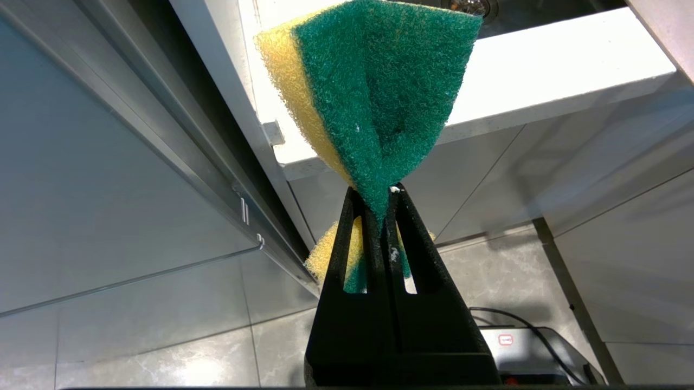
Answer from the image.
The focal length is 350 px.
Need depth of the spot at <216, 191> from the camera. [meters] 0.301 meters.
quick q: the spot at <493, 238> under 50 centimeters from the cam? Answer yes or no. No.
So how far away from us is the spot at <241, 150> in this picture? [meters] 0.355 meters.
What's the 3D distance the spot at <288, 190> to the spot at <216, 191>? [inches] 5.1 inches.
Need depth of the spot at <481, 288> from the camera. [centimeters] 108.3 centimeters.
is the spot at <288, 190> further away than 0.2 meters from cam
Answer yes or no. Yes.
